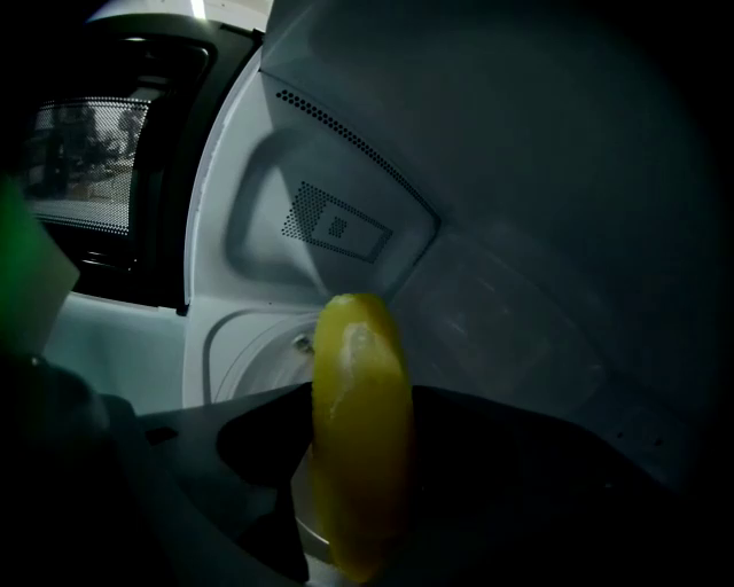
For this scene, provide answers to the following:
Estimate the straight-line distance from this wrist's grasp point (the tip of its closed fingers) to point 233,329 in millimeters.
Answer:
108

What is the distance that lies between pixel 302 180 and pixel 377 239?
11.6 cm

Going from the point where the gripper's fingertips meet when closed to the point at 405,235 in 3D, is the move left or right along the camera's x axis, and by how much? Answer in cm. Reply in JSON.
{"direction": "right", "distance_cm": 6.1}

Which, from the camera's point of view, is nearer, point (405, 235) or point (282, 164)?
point (282, 164)

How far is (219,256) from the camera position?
112 mm

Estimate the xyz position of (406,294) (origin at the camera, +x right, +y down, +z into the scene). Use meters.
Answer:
(0.065, -0.006, 0.275)

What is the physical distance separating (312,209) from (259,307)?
0.107 meters

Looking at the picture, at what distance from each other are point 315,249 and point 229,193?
0.100 m

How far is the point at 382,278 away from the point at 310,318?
129mm

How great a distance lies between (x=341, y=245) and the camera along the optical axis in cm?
19.4

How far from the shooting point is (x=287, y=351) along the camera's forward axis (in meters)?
0.140

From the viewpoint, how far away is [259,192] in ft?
0.355

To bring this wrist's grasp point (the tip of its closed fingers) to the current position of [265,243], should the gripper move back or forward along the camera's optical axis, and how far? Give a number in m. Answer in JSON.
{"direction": "forward", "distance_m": 0.033}

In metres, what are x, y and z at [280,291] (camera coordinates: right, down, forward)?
(-0.089, -0.006, 0.168)

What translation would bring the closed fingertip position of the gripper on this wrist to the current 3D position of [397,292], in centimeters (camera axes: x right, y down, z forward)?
(5.9, -6.1, 18.0)

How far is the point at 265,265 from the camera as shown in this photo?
14.9 cm

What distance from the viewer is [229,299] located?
13.4 cm

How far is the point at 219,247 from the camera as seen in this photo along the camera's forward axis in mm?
108

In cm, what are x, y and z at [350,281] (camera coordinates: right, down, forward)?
(-2.2, -2.2, 23.4)

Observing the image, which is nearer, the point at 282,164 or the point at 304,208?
the point at 282,164

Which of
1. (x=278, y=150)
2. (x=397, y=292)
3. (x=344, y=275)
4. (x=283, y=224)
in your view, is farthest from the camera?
(x=397, y=292)

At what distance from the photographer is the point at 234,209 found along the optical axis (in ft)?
0.328

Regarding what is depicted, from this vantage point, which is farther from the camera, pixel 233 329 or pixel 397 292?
pixel 397 292

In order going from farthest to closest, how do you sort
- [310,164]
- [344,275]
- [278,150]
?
[344,275] > [310,164] > [278,150]

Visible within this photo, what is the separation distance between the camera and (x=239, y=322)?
12.9 centimetres

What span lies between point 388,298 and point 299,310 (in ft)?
0.503

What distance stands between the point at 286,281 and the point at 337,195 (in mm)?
101
